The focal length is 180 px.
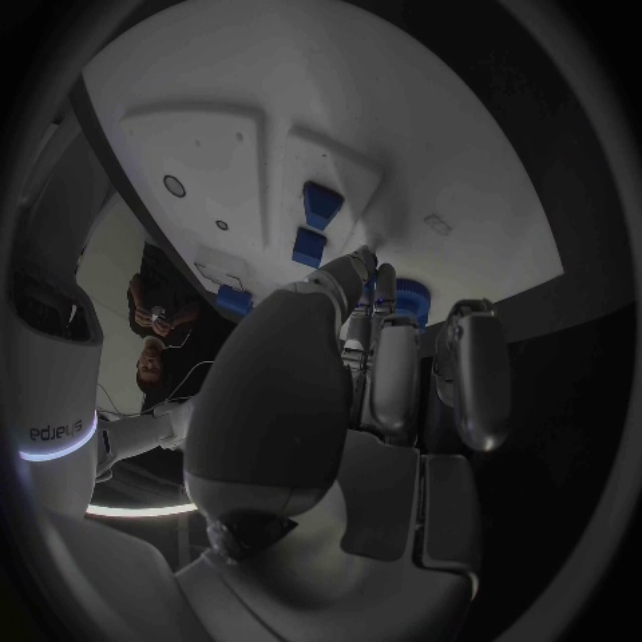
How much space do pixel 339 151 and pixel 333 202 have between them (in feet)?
0.077

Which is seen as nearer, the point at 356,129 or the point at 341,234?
the point at 356,129

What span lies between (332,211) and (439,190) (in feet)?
0.207

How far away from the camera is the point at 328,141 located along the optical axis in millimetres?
75

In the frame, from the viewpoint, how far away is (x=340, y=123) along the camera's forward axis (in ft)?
0.217

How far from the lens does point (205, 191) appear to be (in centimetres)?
10.5

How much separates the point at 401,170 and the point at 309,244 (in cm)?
7.3

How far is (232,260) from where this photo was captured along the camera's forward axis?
0.658ft

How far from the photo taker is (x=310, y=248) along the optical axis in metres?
0.125

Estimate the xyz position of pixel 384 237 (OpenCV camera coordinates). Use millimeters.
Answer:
(45, -51, 126)

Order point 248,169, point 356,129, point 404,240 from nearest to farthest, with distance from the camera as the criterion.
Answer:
1. point 356,129
2. point 248,169
3. point 404,240

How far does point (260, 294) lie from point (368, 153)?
0.851 ft

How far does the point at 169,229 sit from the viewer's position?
172mm

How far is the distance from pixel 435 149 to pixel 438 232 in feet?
0.168

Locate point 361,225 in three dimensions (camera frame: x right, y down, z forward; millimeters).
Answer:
(27, -56, 122)

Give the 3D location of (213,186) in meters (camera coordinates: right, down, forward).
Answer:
(-0.080, -0.078, 0.100)

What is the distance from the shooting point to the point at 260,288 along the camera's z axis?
0.268 metres

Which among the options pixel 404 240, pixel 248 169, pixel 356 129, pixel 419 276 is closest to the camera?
pixel 356 129

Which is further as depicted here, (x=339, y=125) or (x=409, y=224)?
(x=409, y=224)

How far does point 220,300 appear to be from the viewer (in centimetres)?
27.7

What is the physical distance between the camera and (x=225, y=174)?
3.61 inches

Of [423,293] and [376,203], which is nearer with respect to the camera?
[376,203]

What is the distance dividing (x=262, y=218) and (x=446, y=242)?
0.140 metres
